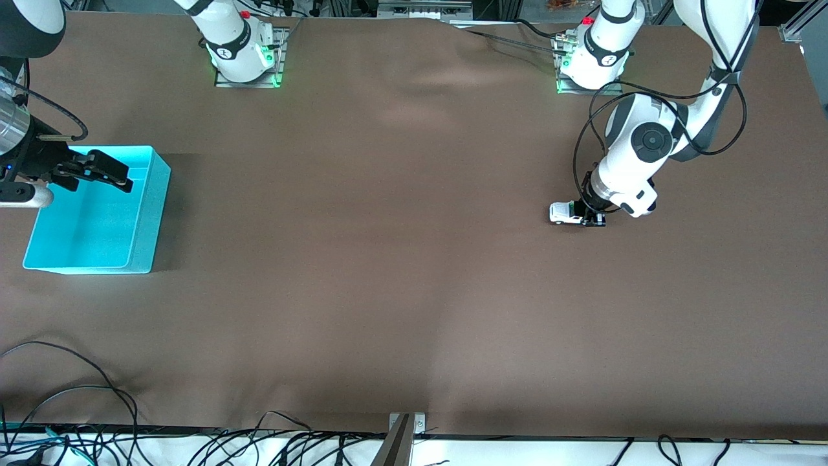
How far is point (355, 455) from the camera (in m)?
0.941
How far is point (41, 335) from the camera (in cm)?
102.7
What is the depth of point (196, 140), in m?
1.194
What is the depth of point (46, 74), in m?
1.273
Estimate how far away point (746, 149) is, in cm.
119.0
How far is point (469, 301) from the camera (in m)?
1.048
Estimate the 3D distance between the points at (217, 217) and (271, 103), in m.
0.369
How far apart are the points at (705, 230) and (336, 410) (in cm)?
104.1
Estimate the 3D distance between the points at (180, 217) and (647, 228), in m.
1.231
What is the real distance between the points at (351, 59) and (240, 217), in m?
0.577
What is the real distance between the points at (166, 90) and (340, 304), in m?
0.834
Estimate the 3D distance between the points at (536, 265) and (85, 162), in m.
0.933
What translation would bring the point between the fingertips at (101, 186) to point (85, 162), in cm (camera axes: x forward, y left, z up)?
-9.8, -4.9, 2.4
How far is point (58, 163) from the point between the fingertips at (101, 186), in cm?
12.4
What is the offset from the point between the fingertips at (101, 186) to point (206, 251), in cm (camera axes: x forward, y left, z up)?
38.9, 2.0, -12.4
